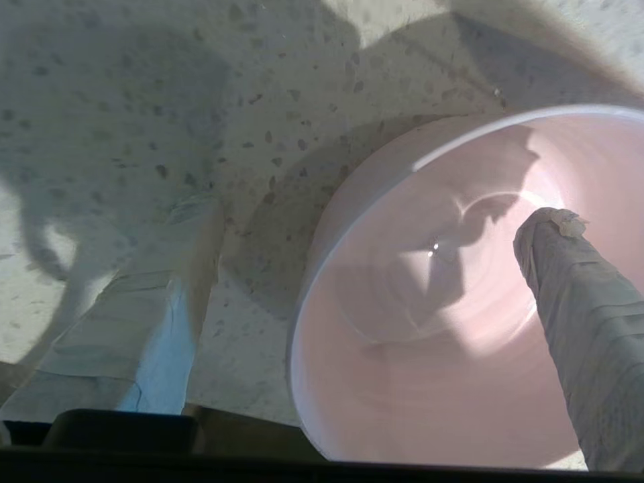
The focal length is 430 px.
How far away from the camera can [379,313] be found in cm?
15.2

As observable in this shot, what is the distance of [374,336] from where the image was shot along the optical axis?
0.507 feet

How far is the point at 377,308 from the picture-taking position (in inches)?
5.98

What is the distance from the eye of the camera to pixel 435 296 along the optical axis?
155mm

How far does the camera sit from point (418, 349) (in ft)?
0.514

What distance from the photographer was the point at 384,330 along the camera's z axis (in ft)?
0.508

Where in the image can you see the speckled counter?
(70, 100)

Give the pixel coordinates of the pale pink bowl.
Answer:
(506,323)

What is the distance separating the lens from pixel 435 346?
15.7cm

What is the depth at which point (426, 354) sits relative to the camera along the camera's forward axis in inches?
6.15
